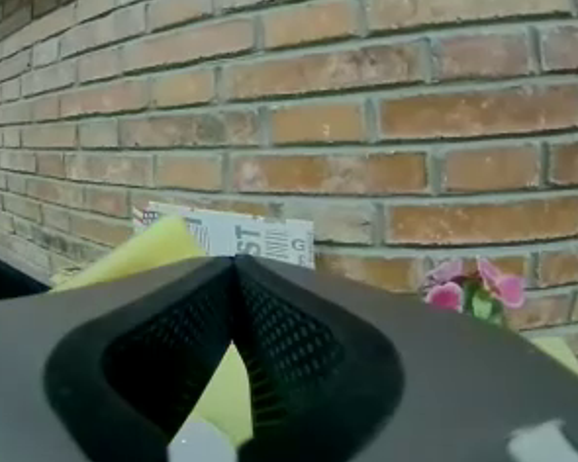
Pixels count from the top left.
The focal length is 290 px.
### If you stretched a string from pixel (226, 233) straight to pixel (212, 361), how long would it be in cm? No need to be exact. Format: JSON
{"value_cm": 23}

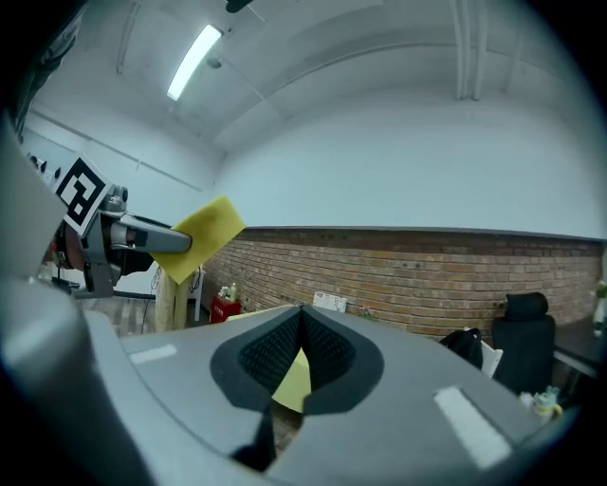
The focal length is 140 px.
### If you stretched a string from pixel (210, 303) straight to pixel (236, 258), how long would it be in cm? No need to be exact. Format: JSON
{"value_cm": 99}

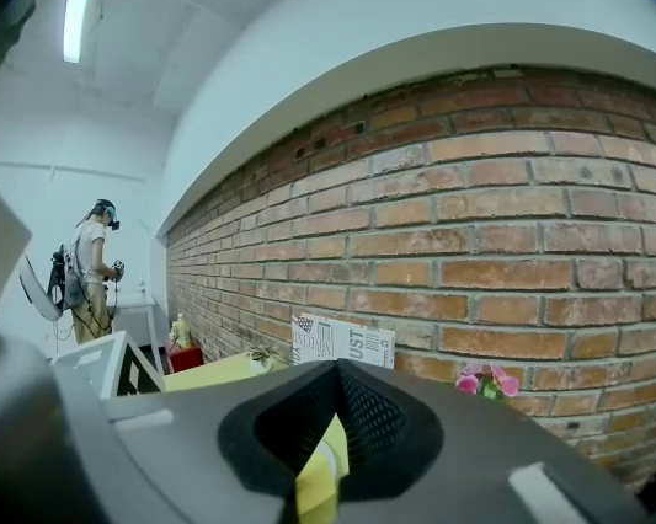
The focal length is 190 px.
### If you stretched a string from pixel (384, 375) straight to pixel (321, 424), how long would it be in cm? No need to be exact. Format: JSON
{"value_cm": 5}

